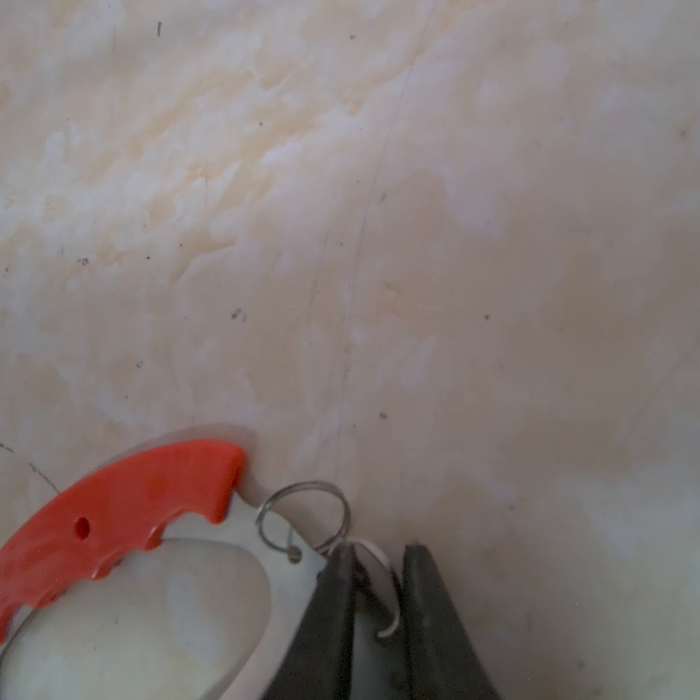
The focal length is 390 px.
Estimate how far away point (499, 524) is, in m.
0.094
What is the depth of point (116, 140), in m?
0.159
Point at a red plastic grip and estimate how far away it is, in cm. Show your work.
Pixel: (108, 518)
Endpoints: (77, 482), (120, 560)
Span in the image = sqrt((120 - 77)^2 + (560 - 482)^2) = 89 px
Actual span: about 2.8 cm
Distance = focal length * actual span / span in the image = 390 * 2.8 / 89 = 12.3 cm
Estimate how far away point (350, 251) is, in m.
0.118
